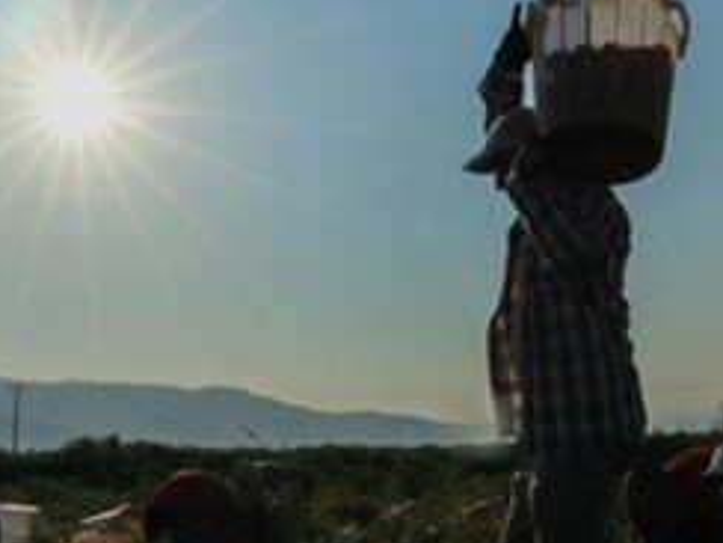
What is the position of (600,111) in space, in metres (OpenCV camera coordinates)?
(0.76, -0.51, 5.07)

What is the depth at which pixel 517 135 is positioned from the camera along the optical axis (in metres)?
5.27

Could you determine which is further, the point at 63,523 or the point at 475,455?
the point at 475,455

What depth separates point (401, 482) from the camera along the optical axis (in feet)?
61.4

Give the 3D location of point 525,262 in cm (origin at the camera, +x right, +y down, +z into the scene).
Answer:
(55, -3, 529)

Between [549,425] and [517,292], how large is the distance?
519 mm

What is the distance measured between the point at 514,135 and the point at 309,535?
5.63m

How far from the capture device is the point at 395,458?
22.6 m

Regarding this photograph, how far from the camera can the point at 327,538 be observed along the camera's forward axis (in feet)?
32.5

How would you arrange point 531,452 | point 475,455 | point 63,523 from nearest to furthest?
1. point 531,452
2. point 63,523
3. point 475,455

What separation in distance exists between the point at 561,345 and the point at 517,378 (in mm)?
203

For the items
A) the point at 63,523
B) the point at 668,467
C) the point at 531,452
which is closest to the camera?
the point at 531,452

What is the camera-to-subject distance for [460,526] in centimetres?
897

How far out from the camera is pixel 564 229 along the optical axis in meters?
4.98

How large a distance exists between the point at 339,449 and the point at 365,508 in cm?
1127

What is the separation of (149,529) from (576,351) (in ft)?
18.0

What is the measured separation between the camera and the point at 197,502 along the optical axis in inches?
396

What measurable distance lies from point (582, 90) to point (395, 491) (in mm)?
11819

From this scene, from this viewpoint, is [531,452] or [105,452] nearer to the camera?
[531,452]

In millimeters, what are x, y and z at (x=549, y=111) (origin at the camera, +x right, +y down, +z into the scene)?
(613, -520, 5158)

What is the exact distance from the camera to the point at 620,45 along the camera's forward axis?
17.0 ft

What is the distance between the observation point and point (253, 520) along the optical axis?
1047cm

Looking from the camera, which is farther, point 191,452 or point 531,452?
point 191,452
